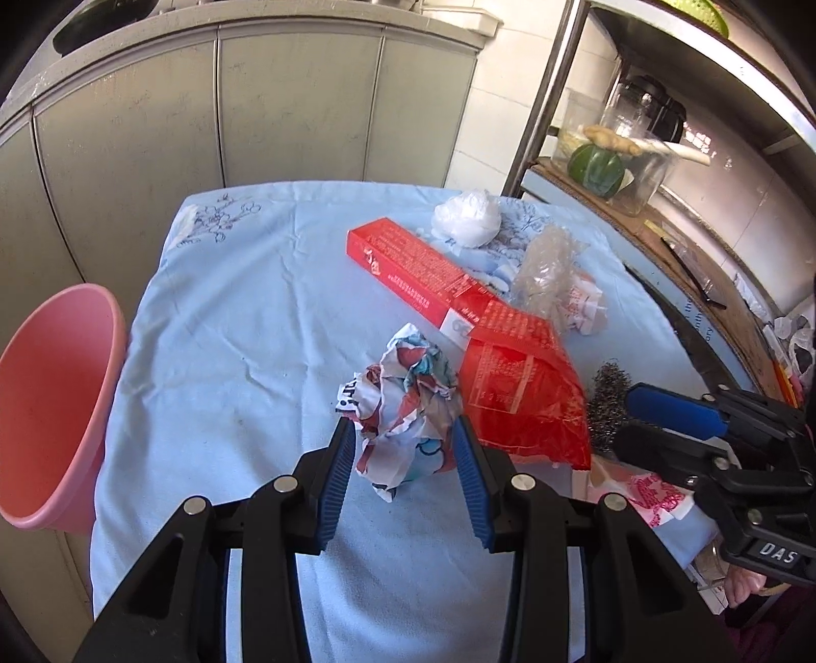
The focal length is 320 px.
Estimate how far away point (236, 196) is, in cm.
26.7
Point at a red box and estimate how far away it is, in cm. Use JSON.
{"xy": [409, 265], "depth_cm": 22.1}
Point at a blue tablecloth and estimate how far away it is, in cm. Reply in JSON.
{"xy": [246, 325], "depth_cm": 19.4}
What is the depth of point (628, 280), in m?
0.309
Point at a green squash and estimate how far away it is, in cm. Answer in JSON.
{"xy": [596, 167], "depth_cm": 36.5}
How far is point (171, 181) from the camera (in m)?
0.449
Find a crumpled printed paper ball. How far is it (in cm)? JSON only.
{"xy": [406, 402], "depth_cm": 12.5}
